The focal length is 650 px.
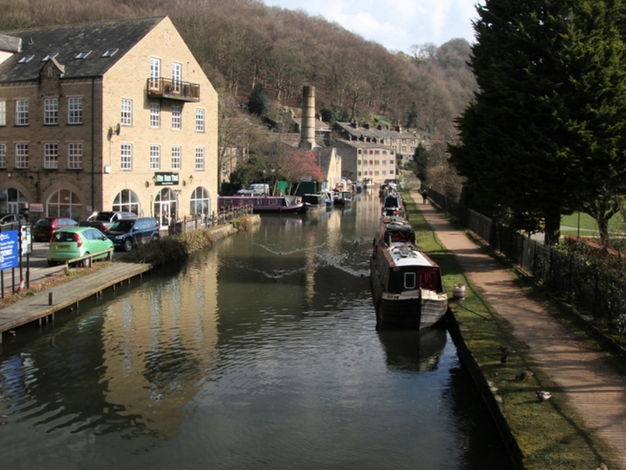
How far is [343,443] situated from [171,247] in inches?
802

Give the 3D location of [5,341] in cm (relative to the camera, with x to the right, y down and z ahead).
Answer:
(-790, 272, 1687)

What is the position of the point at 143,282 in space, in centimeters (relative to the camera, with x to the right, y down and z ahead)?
(-665, 184, 2570)

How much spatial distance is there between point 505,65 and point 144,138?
20860 mm

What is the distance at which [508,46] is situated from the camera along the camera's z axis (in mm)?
25763

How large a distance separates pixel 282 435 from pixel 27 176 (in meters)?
29.6

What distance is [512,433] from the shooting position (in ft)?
33.4

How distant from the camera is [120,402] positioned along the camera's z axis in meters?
13.2

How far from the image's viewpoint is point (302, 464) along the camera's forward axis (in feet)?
34.9

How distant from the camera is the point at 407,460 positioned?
10.8 meters

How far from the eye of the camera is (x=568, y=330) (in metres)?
16.3

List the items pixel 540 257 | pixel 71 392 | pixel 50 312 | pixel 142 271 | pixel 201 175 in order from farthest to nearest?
pixel 201 175
pixel 142 271
pixel 540 257
pixel 50 312
pixel 71 392

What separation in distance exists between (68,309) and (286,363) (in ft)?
27.2

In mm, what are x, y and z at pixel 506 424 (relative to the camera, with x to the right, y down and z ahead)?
(3157, 3084, 10737)

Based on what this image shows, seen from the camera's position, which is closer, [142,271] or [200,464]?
[200,464]

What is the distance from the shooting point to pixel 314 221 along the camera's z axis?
180 ft

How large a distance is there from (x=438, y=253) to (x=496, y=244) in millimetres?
3007

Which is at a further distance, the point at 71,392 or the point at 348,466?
the point at 71,392

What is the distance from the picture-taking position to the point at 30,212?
35.7 metres

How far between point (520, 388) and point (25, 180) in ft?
104

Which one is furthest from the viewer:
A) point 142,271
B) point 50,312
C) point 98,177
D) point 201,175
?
point 201,175

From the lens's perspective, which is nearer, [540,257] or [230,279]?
[540,257]

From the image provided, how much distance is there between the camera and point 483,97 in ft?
89.5
